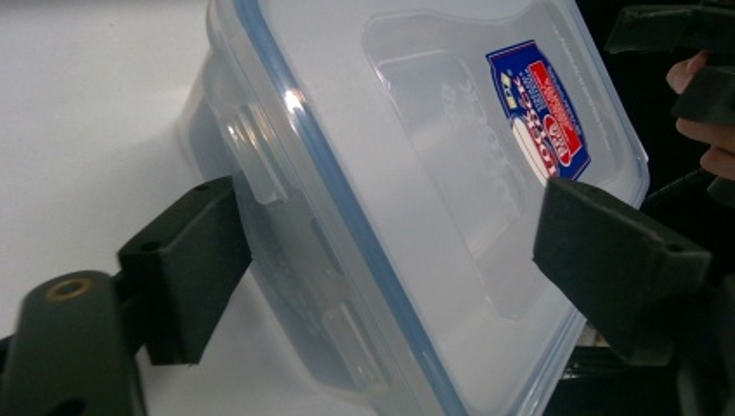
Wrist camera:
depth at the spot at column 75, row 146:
4.1 inches
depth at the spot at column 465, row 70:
4.2 inches
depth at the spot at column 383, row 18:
3.6 inches
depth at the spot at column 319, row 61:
3.0 inches
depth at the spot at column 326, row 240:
2.8 inches
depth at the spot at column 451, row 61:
4.1 inches
